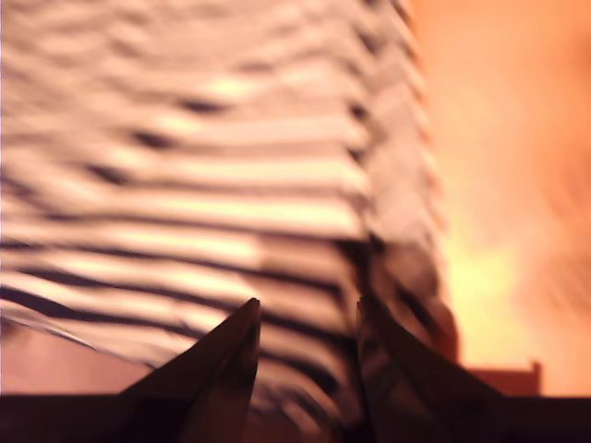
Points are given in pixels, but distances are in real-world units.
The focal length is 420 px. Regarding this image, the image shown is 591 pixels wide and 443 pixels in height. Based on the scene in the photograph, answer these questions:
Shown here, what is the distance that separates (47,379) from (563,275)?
12.34 inches

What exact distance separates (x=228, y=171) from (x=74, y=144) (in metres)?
0.116

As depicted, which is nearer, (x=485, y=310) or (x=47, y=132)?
(x=485, y=310)

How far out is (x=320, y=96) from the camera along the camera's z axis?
0.806 ft

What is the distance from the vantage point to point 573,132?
0.694ft

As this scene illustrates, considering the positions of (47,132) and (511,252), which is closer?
(511,252)

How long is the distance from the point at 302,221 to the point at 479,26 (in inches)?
5.62

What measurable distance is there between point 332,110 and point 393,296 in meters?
0.111

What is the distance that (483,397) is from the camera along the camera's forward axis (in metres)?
0.075

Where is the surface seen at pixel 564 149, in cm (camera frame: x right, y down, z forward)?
(13.2, -3.6, 21.2)

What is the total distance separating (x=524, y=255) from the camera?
212mm

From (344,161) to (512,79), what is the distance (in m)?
0.096

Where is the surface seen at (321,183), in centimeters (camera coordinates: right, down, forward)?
(1.2, -2.2, 24.0)

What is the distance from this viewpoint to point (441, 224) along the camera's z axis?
22.2 cm

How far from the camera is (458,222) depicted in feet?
0.726

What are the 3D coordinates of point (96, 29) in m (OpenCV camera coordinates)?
(-0.141, -0.133, 0.291)

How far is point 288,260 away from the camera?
24.1 centimetres

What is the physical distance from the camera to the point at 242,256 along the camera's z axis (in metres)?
0.249

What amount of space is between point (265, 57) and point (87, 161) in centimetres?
13.8

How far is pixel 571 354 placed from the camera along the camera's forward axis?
0.667 ft
